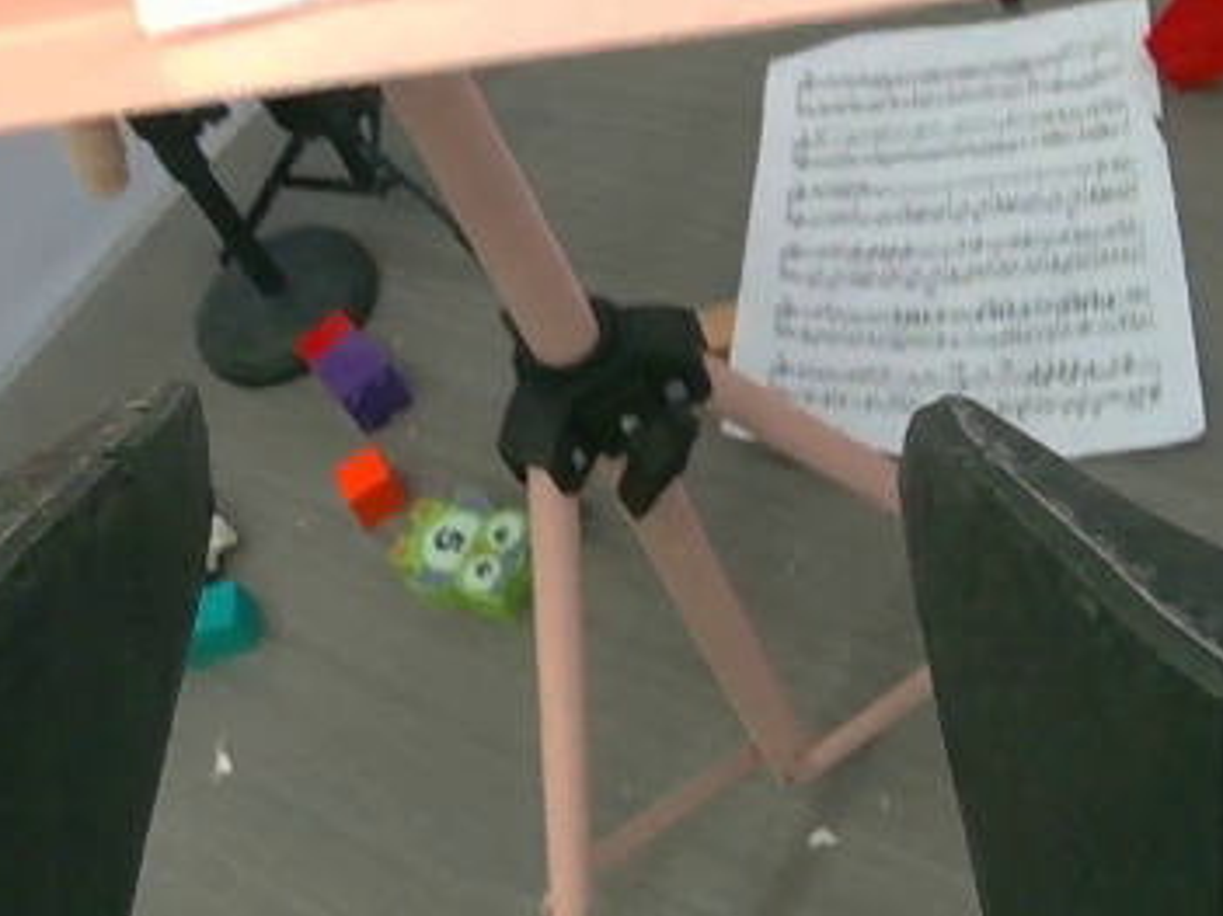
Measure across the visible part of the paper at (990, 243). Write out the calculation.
Real size ≈ 21.2 cm
Edges: (742, 279), (1177, 216)
Size in pixels = √((1177 − 742)² + (279 − 216)²) = 440 px
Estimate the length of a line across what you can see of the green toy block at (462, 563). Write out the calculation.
Real size ≈ 5.6 cm
Edges: (453, 606), (478, 494)
Size in pixels = √((478 − 453)² + (606 − 494)²) = 115 px
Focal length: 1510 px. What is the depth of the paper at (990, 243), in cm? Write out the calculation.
Distance from the camera = focal length × real size / size in pixels = 1510 × 21.2 / 440 = 72.8 cm
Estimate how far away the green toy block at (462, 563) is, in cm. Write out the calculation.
Distance from the camera = focal length × real size / size in pixels = 1510 × 5.6 / 115 = 73.5 cm
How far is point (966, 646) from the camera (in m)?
0.125
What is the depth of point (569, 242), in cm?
84.9
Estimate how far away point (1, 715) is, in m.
0.096
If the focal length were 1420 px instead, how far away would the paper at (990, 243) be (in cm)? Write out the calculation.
Distance from the camera = focal length × real size / size in pixels = 1420 × 21.2 / 440 = 68.4 cm
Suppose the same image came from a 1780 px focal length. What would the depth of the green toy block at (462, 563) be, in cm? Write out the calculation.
Distance from the camera = focal length × real size / size in pixels = 1780 × 5.6 / 115 = 86.7 cm
